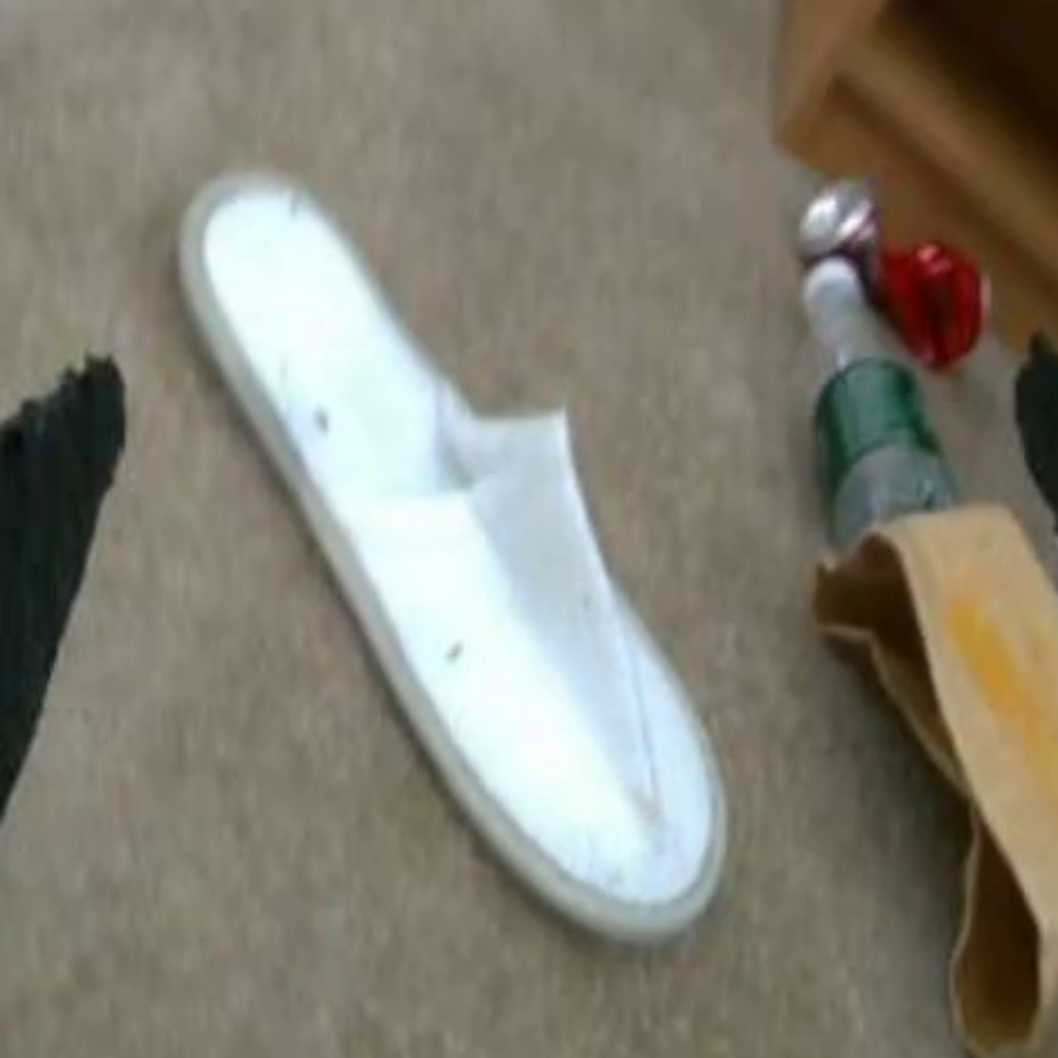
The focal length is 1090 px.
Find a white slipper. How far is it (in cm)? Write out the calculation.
Pixel: (533, 686)
Endpoints: (352, 606), (578, 486)
Span in pixels = √((578 − 352)² + (606 − 486)²) = 256 px
Physical span ≈ 8.7 cm
Distance from the camera = focal length × physical span / span in pixels = 1090 × 8.7 / 256 = 37.0 cm
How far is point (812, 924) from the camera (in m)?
0.423
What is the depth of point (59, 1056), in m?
0.271
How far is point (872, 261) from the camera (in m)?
0.694
